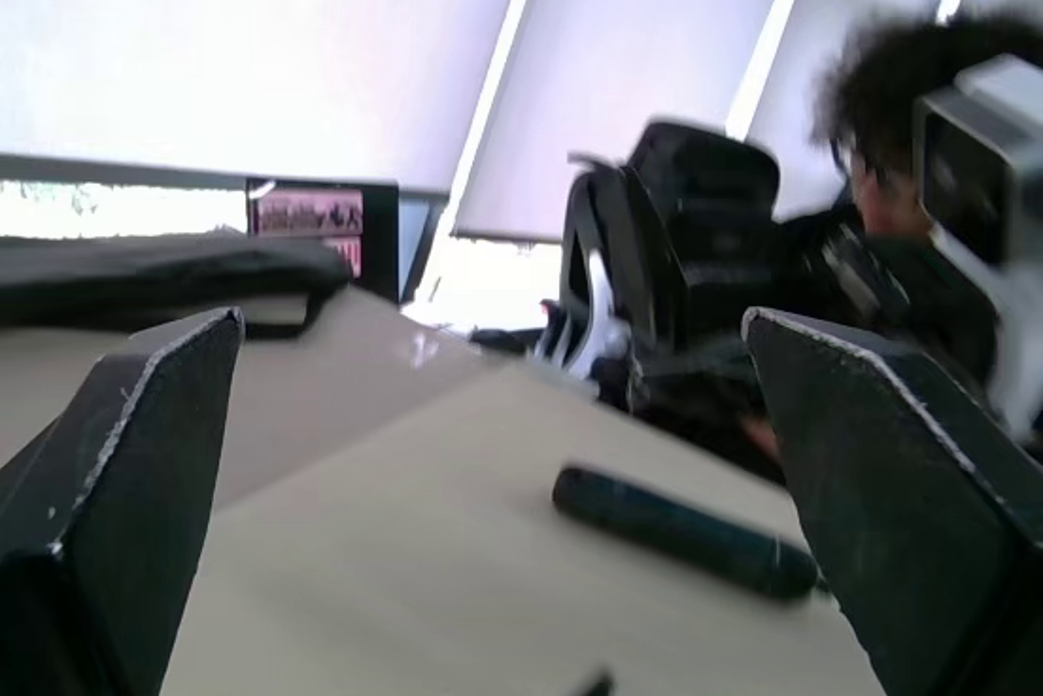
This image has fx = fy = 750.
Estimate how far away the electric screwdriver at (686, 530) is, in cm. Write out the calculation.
Actual size ~ 3.5 cm
Edges: (675, 559), (696, 508)
Size in pixels = sqrt((696 - 675)**2 + (559 - 508)**2) = 55 px
Distance from the camera = focal length * actual size / size in pixels = 750 * 3.5 / 55 = 47.7 cm
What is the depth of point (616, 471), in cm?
55.9
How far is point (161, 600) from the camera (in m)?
0.07
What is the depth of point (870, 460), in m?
0.07
